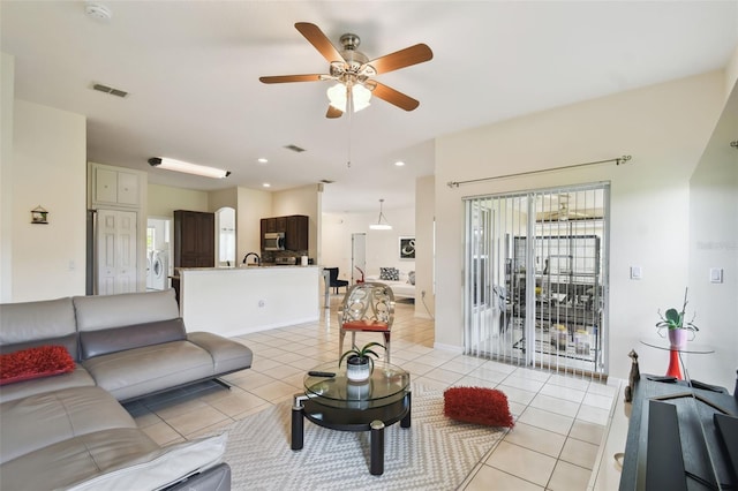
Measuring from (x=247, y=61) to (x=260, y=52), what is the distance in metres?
0.20

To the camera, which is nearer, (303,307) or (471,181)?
(471,181)

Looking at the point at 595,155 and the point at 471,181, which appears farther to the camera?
the point at 471,181

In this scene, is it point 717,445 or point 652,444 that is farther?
point 652,444

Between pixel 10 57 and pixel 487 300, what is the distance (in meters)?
5.05

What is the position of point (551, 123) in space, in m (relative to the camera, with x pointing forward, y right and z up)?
(3.48, 1.93, 1.29)

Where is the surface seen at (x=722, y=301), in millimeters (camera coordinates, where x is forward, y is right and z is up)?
(1395, 1499, -237)

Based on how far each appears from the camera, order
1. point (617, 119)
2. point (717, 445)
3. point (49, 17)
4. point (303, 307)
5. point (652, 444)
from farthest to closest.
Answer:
point (303, 307)
point (617, 119)
point (49, 17)
point (652, 444)
point (717, 445)

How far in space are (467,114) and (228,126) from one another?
2840mm

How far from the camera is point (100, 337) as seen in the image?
265 centimetres

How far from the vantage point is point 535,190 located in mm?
3574

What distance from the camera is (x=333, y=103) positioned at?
2.51 metres

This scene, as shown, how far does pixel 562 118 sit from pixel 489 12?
183 cm

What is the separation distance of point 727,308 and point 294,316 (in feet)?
17.8

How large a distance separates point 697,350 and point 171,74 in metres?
4.45

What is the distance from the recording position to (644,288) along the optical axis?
3.00m

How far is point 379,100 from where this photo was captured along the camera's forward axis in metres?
3.39

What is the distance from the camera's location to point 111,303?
288cm

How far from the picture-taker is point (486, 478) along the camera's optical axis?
185 centimetres

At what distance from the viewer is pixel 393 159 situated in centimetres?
536

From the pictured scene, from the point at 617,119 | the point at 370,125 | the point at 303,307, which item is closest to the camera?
the point at 617,119

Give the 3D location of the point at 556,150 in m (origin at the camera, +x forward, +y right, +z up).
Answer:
(3.46, 1.97, 1.00)

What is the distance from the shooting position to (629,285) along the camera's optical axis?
3.07m
